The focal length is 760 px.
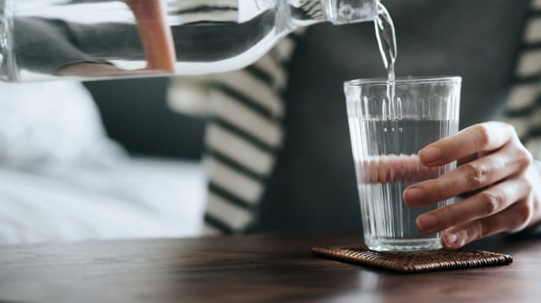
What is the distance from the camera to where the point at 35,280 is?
539mm

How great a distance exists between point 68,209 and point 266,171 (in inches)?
17.6

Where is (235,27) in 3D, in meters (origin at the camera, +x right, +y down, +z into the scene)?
(-0.04, -0.13, 0.77)

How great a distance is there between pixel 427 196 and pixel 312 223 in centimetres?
66

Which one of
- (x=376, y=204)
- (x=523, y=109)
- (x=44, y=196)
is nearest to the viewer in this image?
(x=376, y=204)

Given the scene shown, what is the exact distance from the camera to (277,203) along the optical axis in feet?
4.13

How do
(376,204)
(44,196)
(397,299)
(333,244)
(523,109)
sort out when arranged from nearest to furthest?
(397,299)
(376,204)
(333,244)
(523,109)
(44,196)

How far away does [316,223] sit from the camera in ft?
4.09

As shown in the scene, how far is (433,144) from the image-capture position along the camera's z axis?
600 mm

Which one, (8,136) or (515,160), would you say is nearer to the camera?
(515,160)

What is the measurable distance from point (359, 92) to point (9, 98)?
131cm

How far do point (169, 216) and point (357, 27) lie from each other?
65cm

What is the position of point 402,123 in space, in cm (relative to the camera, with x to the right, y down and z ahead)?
(11, -2, 62)

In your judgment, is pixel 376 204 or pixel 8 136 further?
pixel 8 136

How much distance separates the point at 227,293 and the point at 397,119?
0.22m

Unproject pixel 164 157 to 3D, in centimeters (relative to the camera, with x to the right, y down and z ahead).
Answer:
(-33, 2, 241)

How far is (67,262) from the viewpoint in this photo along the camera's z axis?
641 millimetres

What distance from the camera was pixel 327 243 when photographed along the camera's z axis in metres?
0.78

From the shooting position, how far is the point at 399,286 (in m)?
0.52

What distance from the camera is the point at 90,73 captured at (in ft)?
2.52

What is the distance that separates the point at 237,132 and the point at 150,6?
494 millimetres

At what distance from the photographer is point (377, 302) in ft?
1.52
